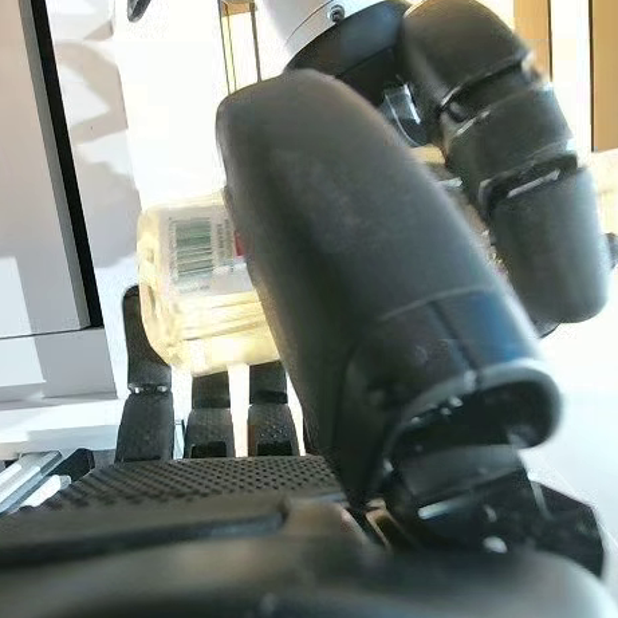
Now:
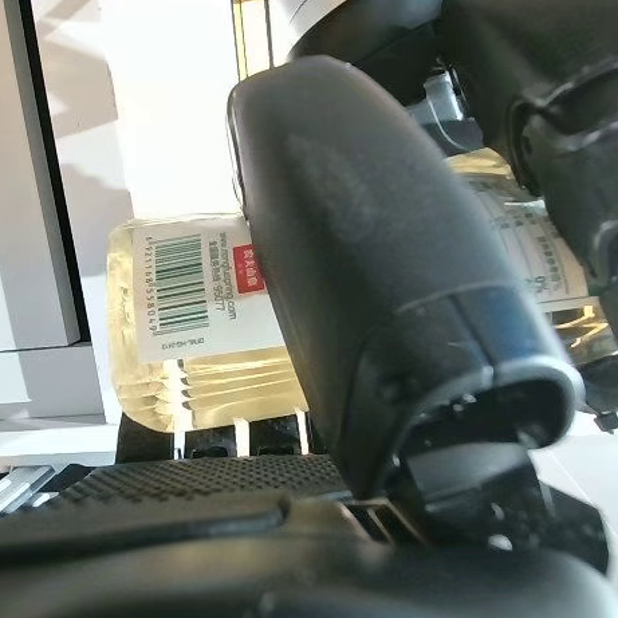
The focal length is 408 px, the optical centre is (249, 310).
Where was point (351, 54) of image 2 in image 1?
[325, 74]
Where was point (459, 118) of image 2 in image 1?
[417, 121]
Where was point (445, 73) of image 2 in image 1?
[403, 86]
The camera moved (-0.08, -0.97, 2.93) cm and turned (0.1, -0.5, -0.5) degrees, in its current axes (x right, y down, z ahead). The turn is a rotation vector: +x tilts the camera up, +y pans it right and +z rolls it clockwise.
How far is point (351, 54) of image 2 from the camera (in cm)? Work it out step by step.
In image 1: (325, 74)
Lens distortion: small
Corrected for the turn = (325, 74) rotated by (-0.1, 0.5, 0.5) degrees = (331, 75)
Disparity in y = 75 − 54 = 21 px
Pixels from centre = 75 − 310 = -235 px
Depth = (focal length × move down − pixels from centre × move ahead) / disparity = (408 × (-0.97) − (-235) × 2.93) / 21 = (-395.76 − (-688.55)) / 21 = 292.79 / 21 = 13.9 cm
